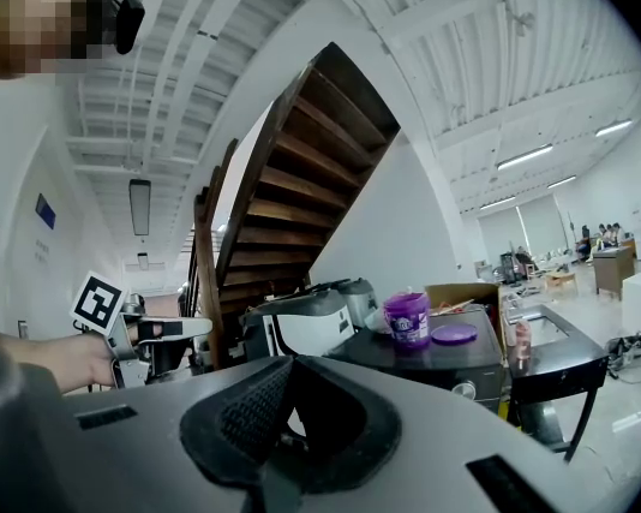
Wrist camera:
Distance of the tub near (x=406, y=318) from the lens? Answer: 580 millimetres
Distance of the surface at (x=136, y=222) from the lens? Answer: 1489 millimetres
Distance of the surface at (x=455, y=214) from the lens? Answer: 2012 millimetres
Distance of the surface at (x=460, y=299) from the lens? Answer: 1182 millimetres
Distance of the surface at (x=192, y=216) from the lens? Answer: 2096 millimetres
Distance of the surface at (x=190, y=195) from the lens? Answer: 1658 millimetres
